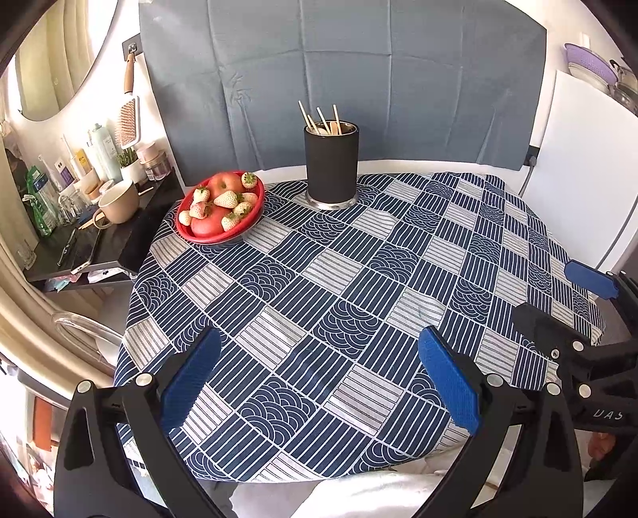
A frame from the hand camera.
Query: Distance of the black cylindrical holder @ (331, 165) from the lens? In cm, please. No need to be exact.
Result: 44 centimeters.
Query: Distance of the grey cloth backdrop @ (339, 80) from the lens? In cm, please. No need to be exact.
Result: 46 centimeters.
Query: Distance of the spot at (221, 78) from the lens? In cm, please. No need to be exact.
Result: 42 centimeters.
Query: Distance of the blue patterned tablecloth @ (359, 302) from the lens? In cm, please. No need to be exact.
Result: 35 centimeters.
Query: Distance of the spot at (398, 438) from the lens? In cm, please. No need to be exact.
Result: 22 centimeters.
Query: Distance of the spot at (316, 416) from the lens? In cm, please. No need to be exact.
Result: 25 centimeters.
